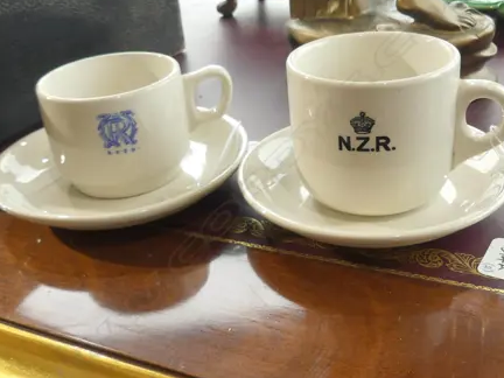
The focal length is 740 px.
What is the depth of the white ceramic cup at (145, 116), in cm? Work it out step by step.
Endpoints: (37, 98), (231, 98)
Actual span ~ 11.4 cm
Span in the image = 231 - 37 = 194 px
Distance from the camera = focal length * actual span / span in the image = 740 * 11.4 / 194 = 43.5 cm
